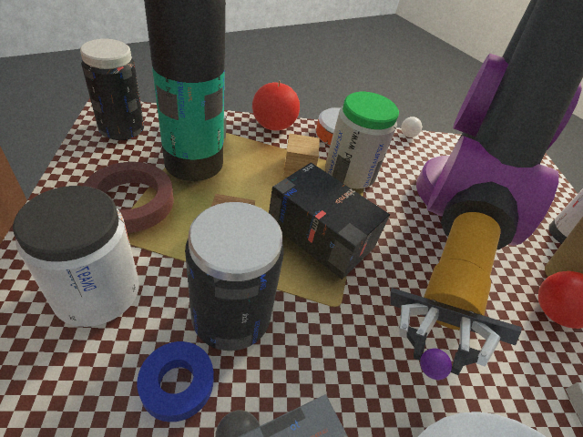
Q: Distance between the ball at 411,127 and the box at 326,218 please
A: 34.9 cm
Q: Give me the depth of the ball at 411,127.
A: 70.9 cm
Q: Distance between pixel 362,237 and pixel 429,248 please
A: 15.1 cm
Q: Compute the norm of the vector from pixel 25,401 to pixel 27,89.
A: 249.0 cm
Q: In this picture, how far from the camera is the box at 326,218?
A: 46.0 cm
